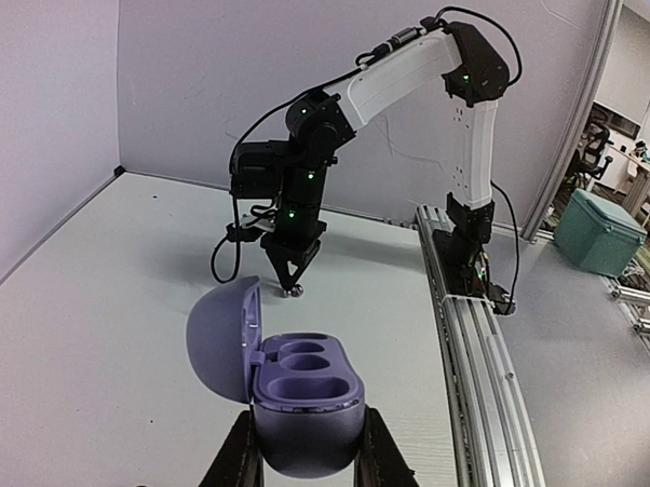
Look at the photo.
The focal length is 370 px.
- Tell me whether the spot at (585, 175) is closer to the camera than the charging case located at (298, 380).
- No
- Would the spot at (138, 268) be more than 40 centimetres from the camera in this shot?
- Yes
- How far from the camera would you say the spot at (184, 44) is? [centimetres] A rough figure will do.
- 66 centimetres from the camera.
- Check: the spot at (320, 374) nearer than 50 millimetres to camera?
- No
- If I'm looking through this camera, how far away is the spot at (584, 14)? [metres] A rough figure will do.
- That's 0.55 metres.
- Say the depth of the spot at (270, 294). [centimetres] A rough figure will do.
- About 56 centimetres from the camera.
